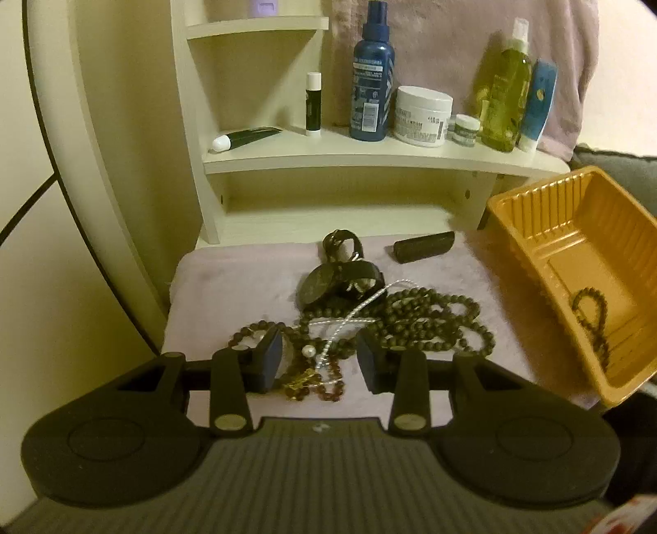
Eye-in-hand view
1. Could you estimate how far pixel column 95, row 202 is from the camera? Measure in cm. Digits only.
31.4
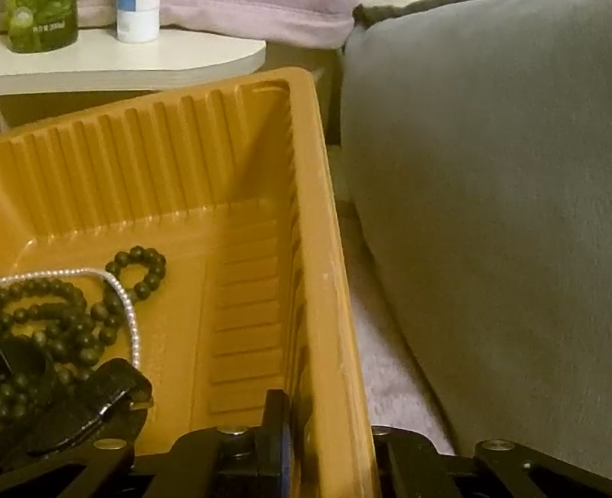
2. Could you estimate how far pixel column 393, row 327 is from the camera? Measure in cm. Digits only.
28.6
